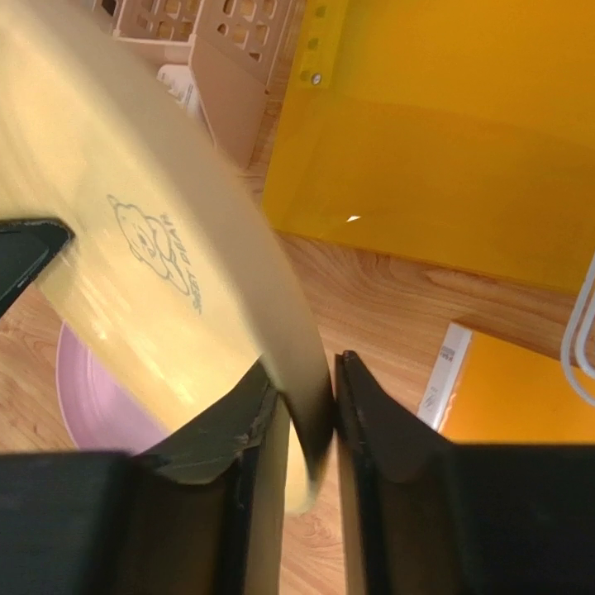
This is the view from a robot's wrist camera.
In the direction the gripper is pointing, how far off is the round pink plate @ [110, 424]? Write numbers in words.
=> Thirteen centimetres.
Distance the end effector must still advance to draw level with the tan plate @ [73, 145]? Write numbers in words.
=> Seven centimetres.
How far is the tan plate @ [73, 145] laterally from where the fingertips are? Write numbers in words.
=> Left: eight centimetres.
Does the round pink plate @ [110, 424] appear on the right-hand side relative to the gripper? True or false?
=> False.
